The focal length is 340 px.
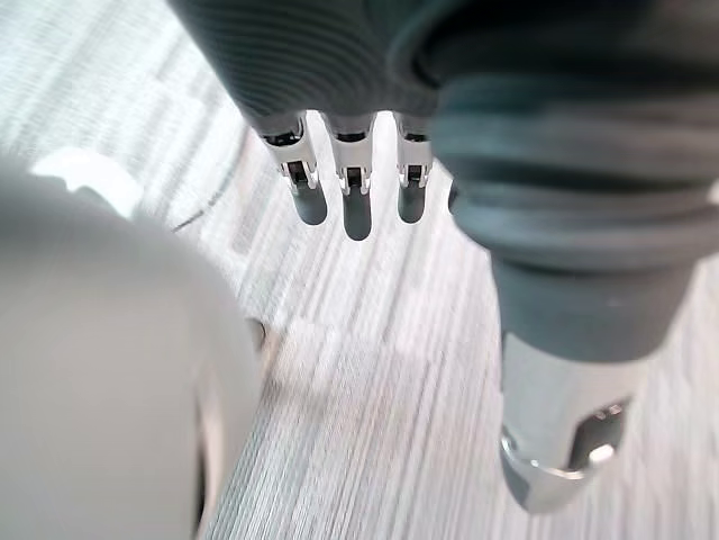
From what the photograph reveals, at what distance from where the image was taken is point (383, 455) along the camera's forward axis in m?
0.567

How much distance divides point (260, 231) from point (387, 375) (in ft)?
1.069

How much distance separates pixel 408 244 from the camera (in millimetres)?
657

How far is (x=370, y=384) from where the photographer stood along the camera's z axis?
0.580 m

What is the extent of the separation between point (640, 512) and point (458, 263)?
76.5 centimetres

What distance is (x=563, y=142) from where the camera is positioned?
51mm

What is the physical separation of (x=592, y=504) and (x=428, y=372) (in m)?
0.510

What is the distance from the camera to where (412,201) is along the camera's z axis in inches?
6.64

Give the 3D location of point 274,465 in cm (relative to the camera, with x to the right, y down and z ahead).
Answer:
(-14.1, 27.4, 50.3)

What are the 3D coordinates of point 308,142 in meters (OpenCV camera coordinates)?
(-0.022, -0.049, 0.122)

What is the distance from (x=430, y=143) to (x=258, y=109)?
45 millimetres

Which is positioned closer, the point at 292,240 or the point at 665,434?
the point at 292,240

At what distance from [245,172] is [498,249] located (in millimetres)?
577

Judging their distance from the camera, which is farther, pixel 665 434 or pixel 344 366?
pixel 665 434

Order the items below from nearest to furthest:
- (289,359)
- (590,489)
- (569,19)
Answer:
(569,19)
(289,359)
(590,489)

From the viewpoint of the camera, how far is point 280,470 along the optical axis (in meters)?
0.505

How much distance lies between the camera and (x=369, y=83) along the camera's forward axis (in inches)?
2.71

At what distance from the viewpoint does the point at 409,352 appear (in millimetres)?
618

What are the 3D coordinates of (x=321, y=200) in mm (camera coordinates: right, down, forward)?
(-23, -39, 165)

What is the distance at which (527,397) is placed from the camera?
74 millimetres

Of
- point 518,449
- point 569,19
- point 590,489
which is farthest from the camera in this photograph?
point 590,489

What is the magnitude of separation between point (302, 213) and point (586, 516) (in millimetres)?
928

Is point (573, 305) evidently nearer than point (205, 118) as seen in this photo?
Yes
